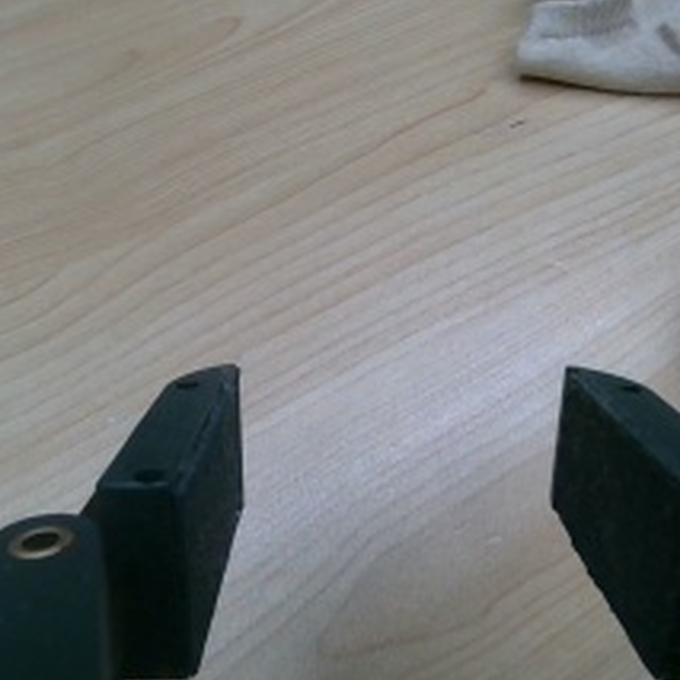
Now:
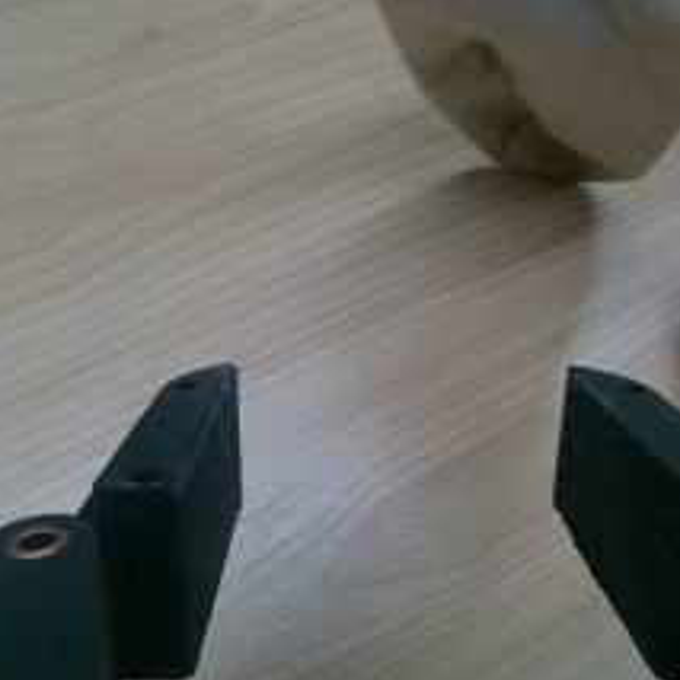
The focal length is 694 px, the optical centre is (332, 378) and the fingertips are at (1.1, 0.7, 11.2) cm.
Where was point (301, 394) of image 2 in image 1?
[291, 441]
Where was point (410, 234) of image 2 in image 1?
[404, 259]
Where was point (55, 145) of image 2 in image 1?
[38, 183]
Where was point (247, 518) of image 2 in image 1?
[236, 581]
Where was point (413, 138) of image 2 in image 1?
[407, 152]
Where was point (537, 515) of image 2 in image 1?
[543, 565]
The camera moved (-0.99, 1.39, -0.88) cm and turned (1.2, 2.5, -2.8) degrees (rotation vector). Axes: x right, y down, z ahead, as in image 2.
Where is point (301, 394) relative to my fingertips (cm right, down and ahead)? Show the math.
In image 1: (291, 441)
Lens distortion: small
With the camera's turn undone = (291, 441) rotated by (-1.2, -2.5, 2.8) degrees = (257, 453)
Shift in y = 453 - 394 = 59 px
Pixels from centre = 453 - 378 = 75 px
Depth = (focal length * move down - pixels from centre * move ahead) / shift = (694 * 1.39 - 75 * (-0.88)) / 59 = (964.66 - (-66)) / 59 = 1030.66 / 59 = 17.5 cm
Right of the camera = (x - centre x) * depth / focal length = (301 - 332) * 17.5 / 694 = -0.8 cm
Down from the camera = (y - centre y) * depth / focal length = (394 - 378) * 17.5 / 694 = 0.4 cm
Offset = (right, down, depth) - fingertips = (-0.8, 0.4, 17.5) - (1.1, 0.7, 11.2) = (-1.9, -0.3, 6.3) cm
Would the fingertips close on that exact spot? no
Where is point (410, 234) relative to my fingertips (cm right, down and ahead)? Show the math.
In image 1: (404, 259)
Lens distortion: small
With the camera's turn undone = (404, 259) rotated by (-1.2, -2.5, 2.8) degrees = (379, 277)
Shift in y = 277 - 234 = 43 px
Pixels from centre = 277 - 378 = -101 px
Depth = (focal length * move down - pixels from centre * move ahead) / shift = (694 * 1.39 - (-101) * (-0.88)) / 43 = (964.66 - 88.88) / 43 = 875.78 / 43 = 20.4 cm
Right of the camera = (x - centre x) * depth / focal length = (410 - 332) * 20.4 / 694 = 2.3 cm
Down from the camera = (y - centre y) * depth / focal length = (234 - 378) * 20.4 / 694 = -4.2 cm
Offset = (right, down, depth) - fingertips = (2.3, -4.2, 20.4) - (1.1, 0.7, 11.2) = (1.2, -4.9, 9.2) cm
Would the fingertips close on that exact spot? no
